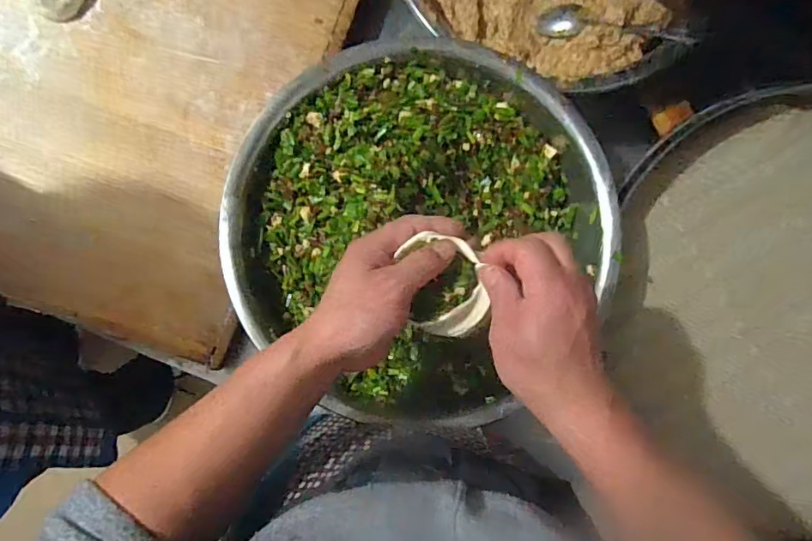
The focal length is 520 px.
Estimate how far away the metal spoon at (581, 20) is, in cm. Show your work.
Opposite edges: (535, 26), (692, 33)
True size across the view ≈ 16.5 cm
Size in pixels = √((692 − 535)² + (33 − 26)²) = 157 px
Distance from the camera = focal length × true size / size in pixels = 520 × 16.5 / 157 = 54.6 cm
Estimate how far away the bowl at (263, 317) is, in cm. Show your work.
Opposite edges: (217, 230), (621, 230)
True size across the view ≈ 42.9 cm
Size in pixels = 621 − 217 = 404 px
Distance from the camera = focal length × true size / size in pixels = 520 × 42.9 / 404 = 55.2 cm
